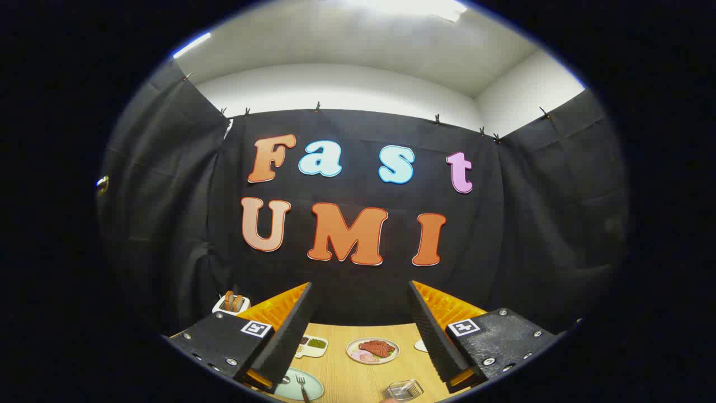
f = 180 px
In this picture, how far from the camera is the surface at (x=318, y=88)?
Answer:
About 1044mm from the camera.
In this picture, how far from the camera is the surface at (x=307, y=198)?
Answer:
About 870mm from the camera.
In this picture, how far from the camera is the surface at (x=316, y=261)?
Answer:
About 837mm from the camera.
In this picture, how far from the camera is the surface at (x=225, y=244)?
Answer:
About 824mm from the camera.
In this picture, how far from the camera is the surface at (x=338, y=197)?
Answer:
About 876mm from the camera.
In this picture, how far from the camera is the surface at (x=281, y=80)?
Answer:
About 1035mm from the camera.
